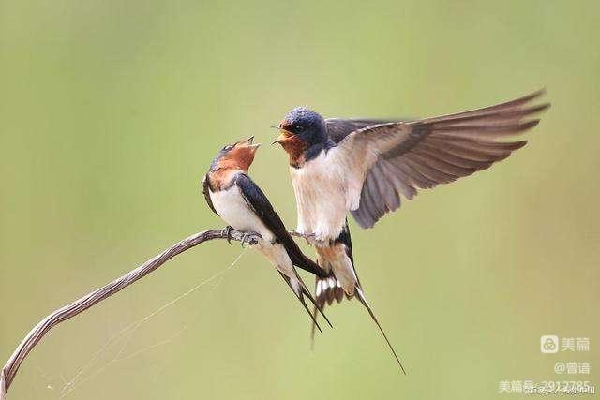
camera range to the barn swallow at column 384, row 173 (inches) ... 30.8
